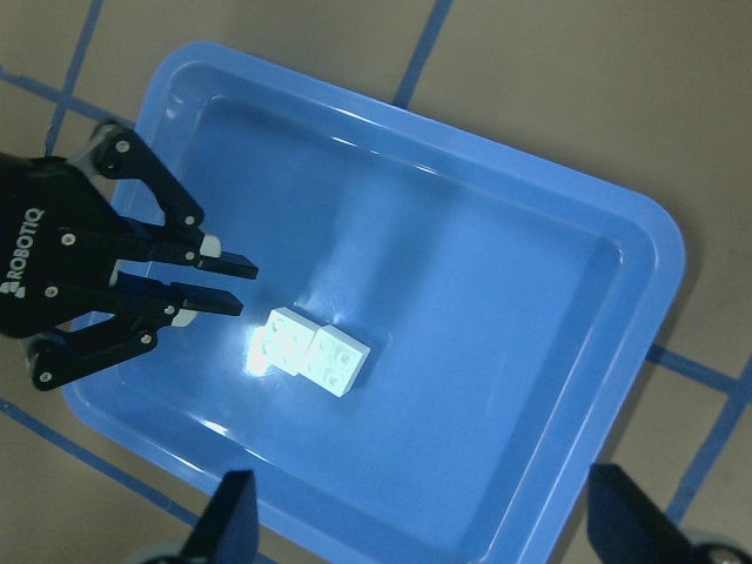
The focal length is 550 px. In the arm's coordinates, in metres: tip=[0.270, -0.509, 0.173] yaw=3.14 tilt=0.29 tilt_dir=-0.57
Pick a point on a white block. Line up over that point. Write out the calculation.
White block: at (335, 357)
Going straight down, the gripper lands at: (470, 387)
Gap right in the picture: about -0.079 m
Gap up in the picture: about 0.020 m
Picture right, in the arm's axes = (cos(yaw), sin(yaw)) = (cos(3.14), sin(3.14)) = (-1.000, 0.002)
Picture up, in the arm's axes = (-sin(yaw), cos(yaw)) = (-0.002, -1.000)
Move = gap right * picture right + gap up * picture up = -0.079 * (-1.000, 0.002) + 0.020 * (-0.002, -1.000) = (0.079, -0.020) m
New position = tip + move = (0.270, -0.509) + (0.079, -0.020) = (0.349, -0.529) m
Length of the move = sqrt(0.079^2 + (-0.020)^2) = 0.081 m
Lined up before moving (within 0.02 m)? 0.081 >= 0.02, so no
